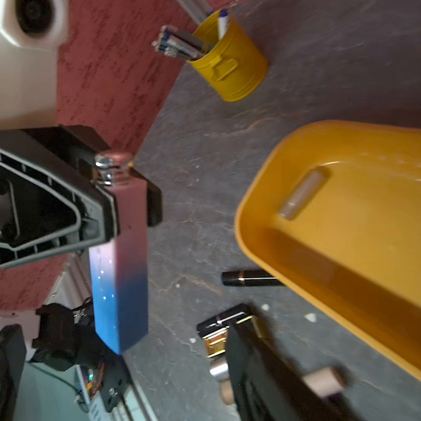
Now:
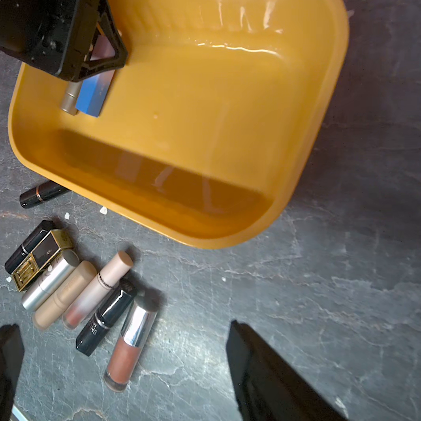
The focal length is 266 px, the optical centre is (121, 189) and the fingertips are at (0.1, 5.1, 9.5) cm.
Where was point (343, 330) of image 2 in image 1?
out of view
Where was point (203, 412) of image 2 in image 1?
out of view
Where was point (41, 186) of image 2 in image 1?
[245, 272]
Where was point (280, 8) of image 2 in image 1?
out of view
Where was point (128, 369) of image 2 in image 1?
out of view
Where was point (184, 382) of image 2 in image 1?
out of view
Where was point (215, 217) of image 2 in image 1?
out of view
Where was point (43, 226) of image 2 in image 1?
[241, 308]
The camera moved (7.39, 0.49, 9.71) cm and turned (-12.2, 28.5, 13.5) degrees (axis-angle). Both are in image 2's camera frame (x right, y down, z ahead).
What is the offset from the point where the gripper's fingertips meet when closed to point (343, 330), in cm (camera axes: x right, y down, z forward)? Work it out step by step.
In image 1: out of view, so can't triangulate
Depth by eye ≈ 17.7 cm
Right of the camera ≈ 14.8 cm
Down from the camera ≈ 8.8 cm
From the fingertips = (right, down, depth) - fingertips = (14.8, 8.8, 17.7) - (0.1, 5.1, 9.5) = (14.7, 3.7, 8.2) cm
Between the fingers? no
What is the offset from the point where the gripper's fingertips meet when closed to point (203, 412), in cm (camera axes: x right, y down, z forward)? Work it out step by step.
In image 1: out of view, so can't triangulate
Depth by eye ≈ 21.3 cm
Right of the camera ≈ 6.6 cm
Down from the camera ≈ 16.6 cm
From the fingertips = (right, down, depth) - fingertips = (6.6, 16.6, 21.3) - (0.1, 5.1, 9.5) = (6.5, 11.5, 11.8) cm
Between the fingers? no
